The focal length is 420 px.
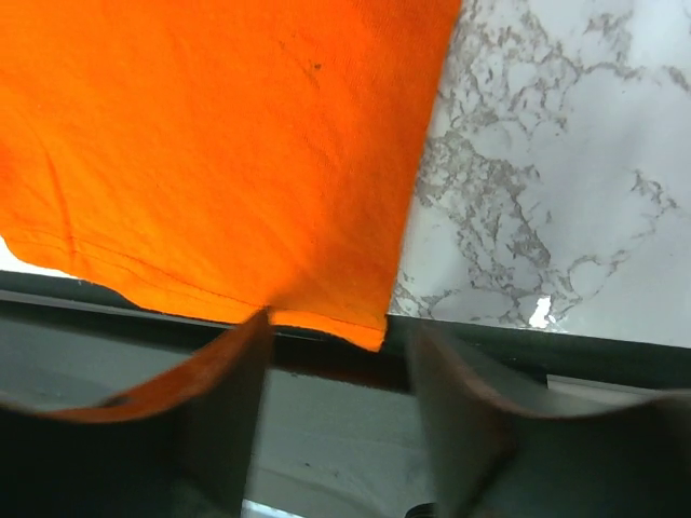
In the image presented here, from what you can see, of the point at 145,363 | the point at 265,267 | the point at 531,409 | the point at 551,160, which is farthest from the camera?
the point at 145,363

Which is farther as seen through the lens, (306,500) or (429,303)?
(306,500)

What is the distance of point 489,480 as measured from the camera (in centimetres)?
7.1

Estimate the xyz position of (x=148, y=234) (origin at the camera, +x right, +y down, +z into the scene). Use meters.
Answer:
(-0.070, -0.009, 0.151)

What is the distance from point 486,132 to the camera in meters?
0.096

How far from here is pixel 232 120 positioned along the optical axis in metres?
0.115

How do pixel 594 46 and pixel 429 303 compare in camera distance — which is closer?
pixel 594 46

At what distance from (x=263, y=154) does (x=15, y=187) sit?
0.114m

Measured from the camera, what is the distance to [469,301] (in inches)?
4.88

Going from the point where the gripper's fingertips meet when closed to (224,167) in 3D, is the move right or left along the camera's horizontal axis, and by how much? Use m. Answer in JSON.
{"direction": "left", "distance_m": 0.033}

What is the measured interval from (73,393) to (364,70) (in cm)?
25.8

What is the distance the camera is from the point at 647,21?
0.252 ft

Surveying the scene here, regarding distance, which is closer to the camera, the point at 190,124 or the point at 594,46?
the point at 594,46

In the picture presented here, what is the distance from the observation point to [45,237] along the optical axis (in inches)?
6.77

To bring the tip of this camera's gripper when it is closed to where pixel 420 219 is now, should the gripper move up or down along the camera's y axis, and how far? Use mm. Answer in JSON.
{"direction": "up", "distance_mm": 32}

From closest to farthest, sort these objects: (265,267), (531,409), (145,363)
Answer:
1. (531,409)
2. (265,267)
3. (145,363)

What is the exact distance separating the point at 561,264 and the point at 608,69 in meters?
0.047

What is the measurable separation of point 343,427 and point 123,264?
11.1 cm

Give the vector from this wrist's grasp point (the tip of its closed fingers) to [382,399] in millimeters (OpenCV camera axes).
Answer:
(17, 32, 11)

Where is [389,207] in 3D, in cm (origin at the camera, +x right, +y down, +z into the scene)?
(1.2, -1.4, 11.5)

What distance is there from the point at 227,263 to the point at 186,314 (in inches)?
1.44

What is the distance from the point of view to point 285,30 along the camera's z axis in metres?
0.097

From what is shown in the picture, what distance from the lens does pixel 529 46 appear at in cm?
8.5

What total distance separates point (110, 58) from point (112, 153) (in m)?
0.031

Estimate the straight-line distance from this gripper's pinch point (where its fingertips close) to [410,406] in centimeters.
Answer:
4.4

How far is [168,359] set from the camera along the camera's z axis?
194 mm

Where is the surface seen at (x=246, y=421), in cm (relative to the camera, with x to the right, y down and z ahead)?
(-2.7, 4.4, 11.5)
